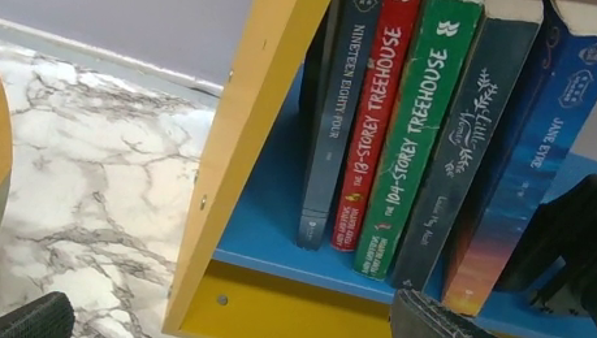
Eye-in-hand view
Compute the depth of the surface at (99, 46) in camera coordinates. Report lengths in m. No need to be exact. 0.62 m
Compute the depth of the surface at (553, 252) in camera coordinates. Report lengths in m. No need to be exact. 0.36 m
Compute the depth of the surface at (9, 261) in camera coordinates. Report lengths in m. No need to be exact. 0.44 m
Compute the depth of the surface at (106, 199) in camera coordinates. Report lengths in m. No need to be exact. 0.50 m
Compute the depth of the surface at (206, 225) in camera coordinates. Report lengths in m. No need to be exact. 0.33 m
